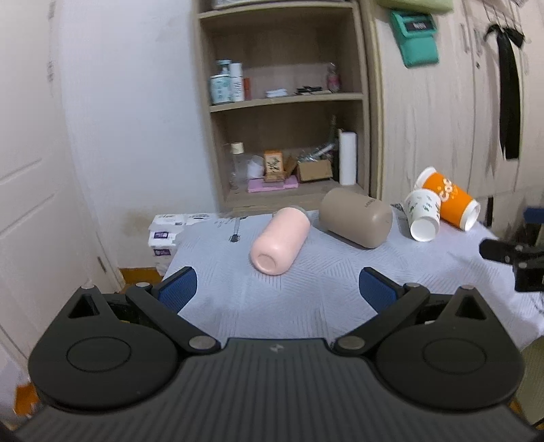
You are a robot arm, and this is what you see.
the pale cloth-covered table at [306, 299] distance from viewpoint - 0.30 m
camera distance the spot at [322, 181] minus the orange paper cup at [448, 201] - 0.51 m
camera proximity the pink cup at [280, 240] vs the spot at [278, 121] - the pink cup at [280, 240]
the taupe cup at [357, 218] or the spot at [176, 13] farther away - the spot at [176, 13]
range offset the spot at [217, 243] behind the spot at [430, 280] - 0.15 m
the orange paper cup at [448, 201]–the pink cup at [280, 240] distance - 0.33 m
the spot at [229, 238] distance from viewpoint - 0.45 m
